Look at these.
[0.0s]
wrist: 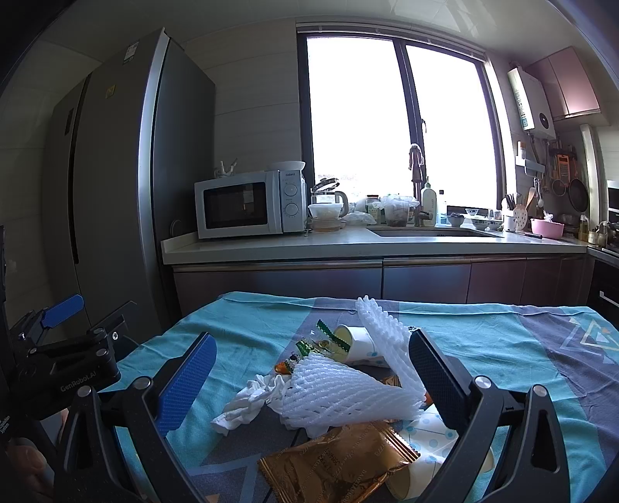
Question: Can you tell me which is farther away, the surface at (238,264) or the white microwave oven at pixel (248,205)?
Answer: the white microwave oven at pixel (248,205)

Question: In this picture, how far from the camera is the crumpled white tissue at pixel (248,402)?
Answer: ~194 mm

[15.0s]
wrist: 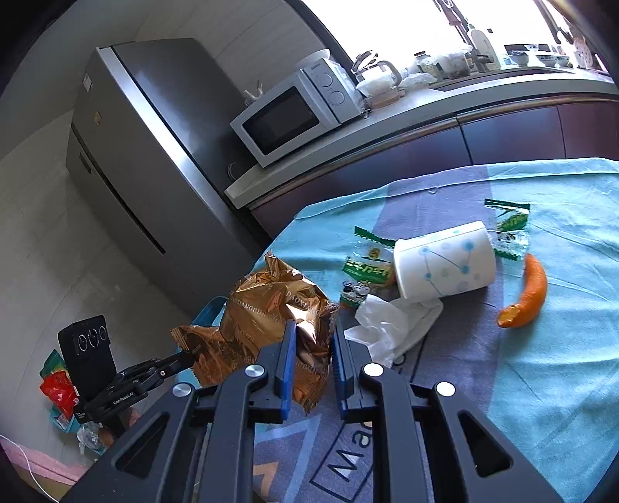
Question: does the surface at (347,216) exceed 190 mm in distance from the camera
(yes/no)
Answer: yes

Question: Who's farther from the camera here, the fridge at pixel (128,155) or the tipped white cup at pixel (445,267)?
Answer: the fridge

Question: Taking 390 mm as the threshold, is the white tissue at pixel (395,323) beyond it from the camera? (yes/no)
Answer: no

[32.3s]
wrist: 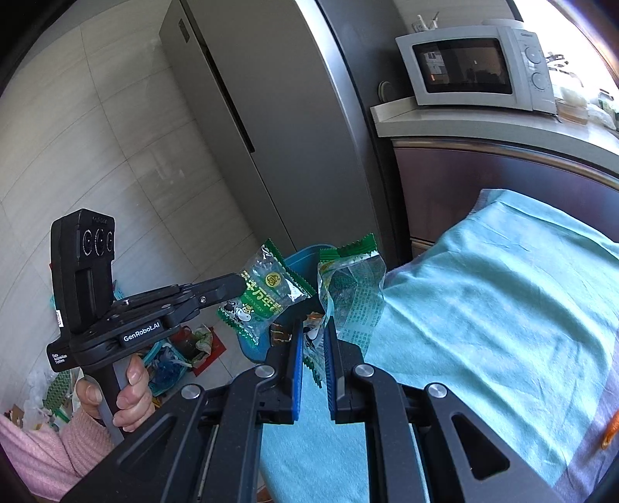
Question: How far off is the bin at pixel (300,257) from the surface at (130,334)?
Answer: ~336 mm

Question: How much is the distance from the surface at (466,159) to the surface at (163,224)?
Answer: ~1279 mm

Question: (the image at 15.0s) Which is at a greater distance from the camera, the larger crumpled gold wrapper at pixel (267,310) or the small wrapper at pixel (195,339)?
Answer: the small wrapper

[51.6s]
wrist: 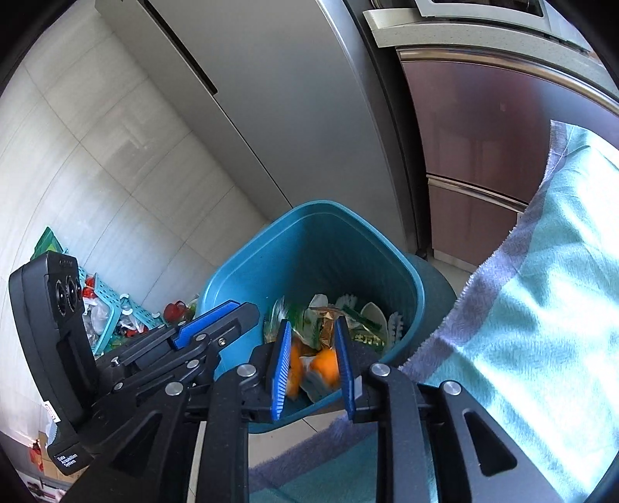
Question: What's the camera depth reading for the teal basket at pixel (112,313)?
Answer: ~739 mm

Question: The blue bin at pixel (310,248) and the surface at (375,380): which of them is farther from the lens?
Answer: the blue bin at pixel (310,248)

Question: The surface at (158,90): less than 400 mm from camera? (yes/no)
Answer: no

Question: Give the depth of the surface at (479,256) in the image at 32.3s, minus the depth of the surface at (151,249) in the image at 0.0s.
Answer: -485 mm

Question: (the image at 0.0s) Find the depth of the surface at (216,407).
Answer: ~219 mm

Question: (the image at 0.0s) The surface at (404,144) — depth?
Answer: ~1218 mm

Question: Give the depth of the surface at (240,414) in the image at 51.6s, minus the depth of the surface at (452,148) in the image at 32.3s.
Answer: -360 mm

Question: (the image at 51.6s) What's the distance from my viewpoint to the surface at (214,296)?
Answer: ~252 mm

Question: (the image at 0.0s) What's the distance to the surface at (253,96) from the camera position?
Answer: ~1064 mm

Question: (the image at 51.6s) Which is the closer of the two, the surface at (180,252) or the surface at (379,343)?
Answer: the surface at (379,343)

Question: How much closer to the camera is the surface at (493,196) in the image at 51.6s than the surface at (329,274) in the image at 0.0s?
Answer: 312 mm

